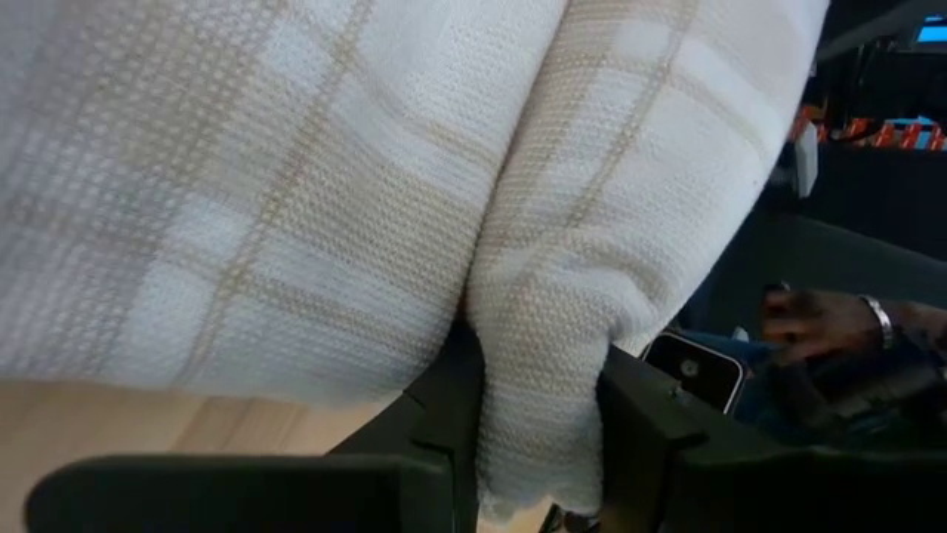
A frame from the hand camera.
In the gripper frame, the vertical correction needed to align with the towel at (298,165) is 2 inches up.
The lateral correction needed for the towel is to the left.
